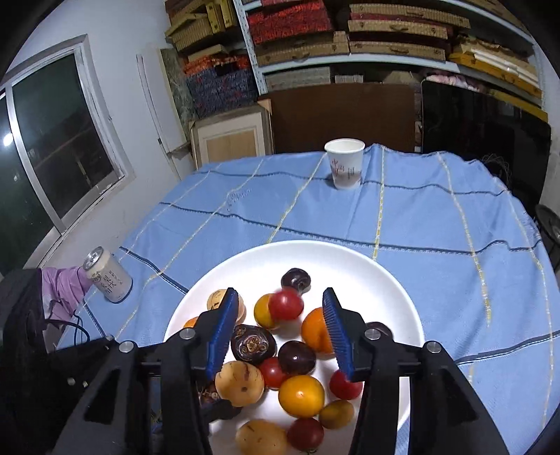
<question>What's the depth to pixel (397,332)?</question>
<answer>Estimated at 168 mm.</answer>
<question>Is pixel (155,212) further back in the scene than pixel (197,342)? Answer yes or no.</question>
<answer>yes</answer>
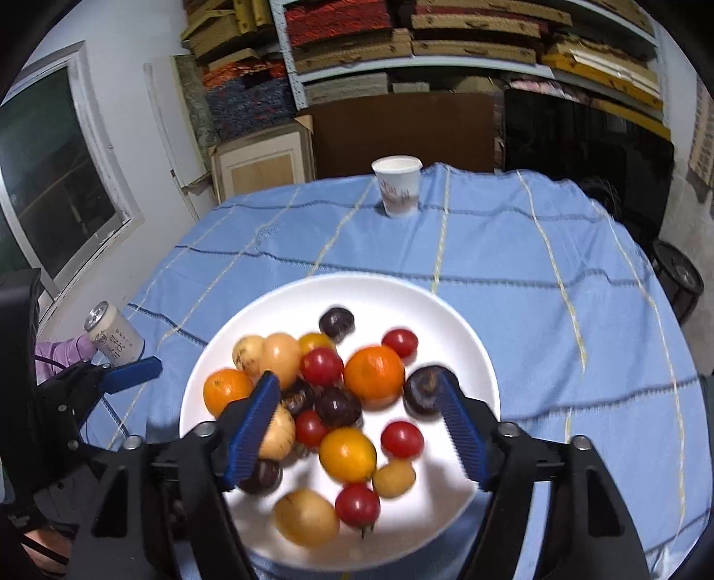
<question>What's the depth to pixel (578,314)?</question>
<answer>Estimated at 217 mm.</answer>
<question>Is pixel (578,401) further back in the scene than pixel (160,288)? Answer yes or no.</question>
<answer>no</answer>
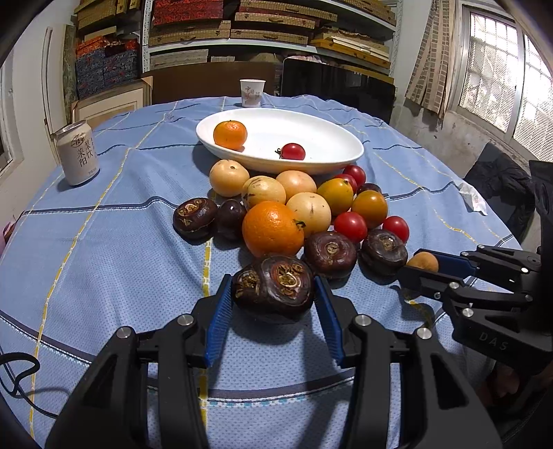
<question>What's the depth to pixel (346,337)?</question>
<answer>Estimated at 68 mm.</answer>
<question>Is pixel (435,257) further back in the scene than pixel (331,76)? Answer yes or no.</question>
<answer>no</answer>
